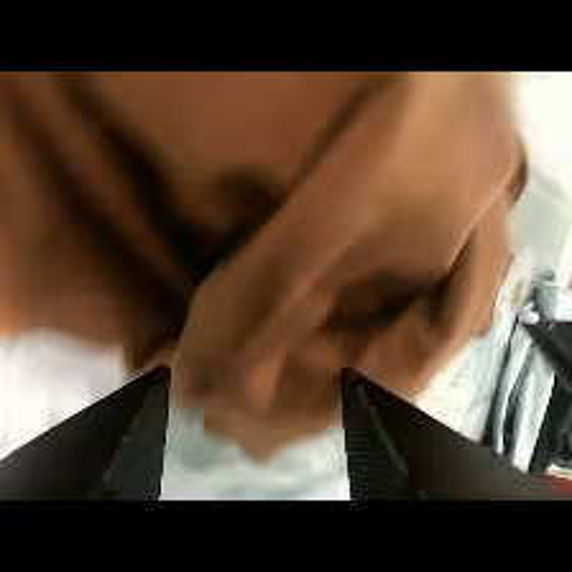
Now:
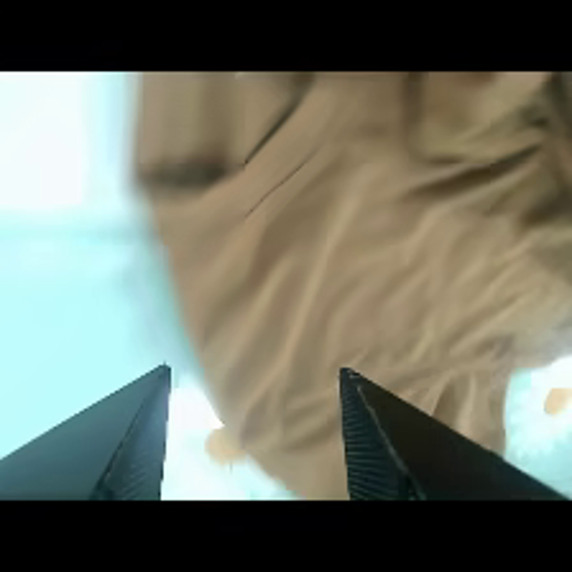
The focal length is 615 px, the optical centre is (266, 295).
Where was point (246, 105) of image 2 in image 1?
out of view
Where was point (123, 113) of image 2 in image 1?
out of view
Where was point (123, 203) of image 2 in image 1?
out of view
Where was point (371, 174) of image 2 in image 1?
out of view
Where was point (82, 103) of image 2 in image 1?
out of view
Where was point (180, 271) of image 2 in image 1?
out of view
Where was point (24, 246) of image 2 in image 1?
out of view
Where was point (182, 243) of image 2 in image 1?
out of view
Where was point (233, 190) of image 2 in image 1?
out of view
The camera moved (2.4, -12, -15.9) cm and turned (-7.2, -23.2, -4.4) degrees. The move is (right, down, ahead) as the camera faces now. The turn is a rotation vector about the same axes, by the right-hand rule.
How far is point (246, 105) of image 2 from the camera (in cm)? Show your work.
In image 1: out of view, so can't triangulate
Estimated depth ≈ 28.2 cm
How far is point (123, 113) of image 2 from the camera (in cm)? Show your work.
In image 1: out of view, so can't triangulate
Estimated depth ≈ 25.6 cm
